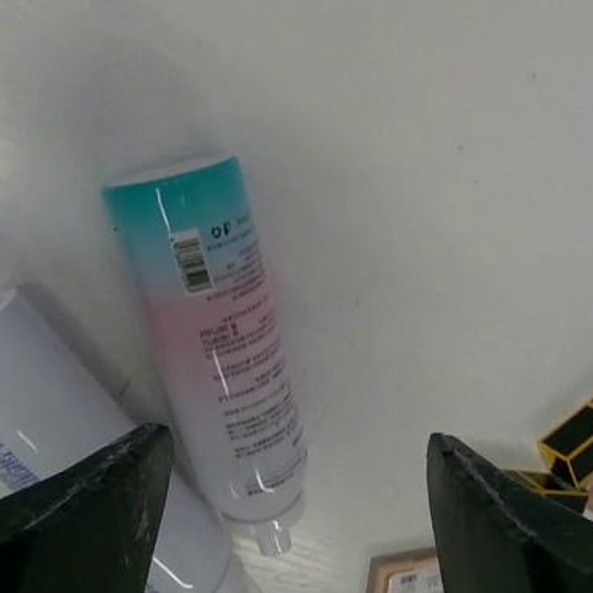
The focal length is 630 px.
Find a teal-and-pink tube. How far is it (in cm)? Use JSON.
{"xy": [228, 325], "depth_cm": 19.9}
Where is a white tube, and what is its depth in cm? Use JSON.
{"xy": [67, 447], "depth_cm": 19.7}
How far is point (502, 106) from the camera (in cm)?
26.0
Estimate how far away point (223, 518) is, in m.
0.275
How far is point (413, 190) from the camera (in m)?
0.256
